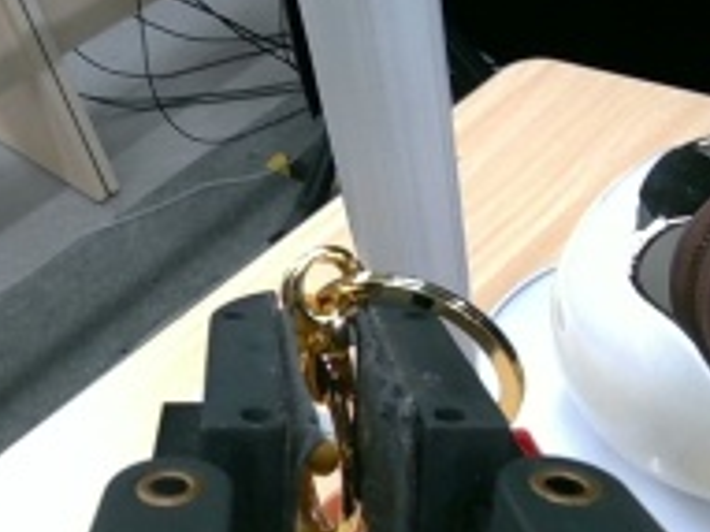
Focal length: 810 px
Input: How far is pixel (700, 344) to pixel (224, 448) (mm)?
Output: 206 millimetres
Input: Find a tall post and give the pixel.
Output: (384, 94)
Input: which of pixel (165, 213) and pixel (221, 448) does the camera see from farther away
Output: Pixel (165, 213)
